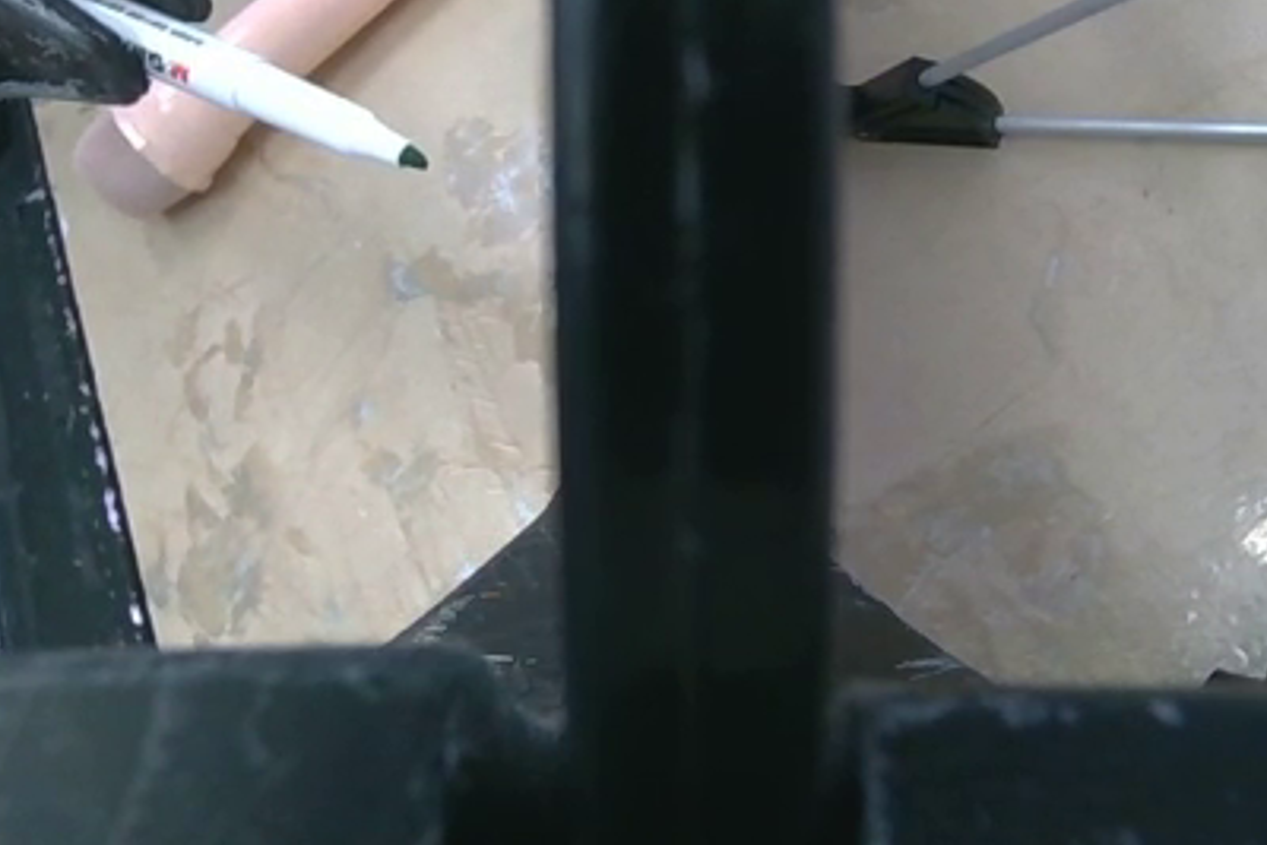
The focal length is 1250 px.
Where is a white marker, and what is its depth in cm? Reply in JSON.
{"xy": [191, 61], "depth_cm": 19.3}
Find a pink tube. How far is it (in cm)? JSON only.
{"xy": [163, 147], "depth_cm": 47.3}
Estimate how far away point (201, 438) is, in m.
0.465
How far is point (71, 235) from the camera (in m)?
0.537
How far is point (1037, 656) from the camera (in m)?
0.318
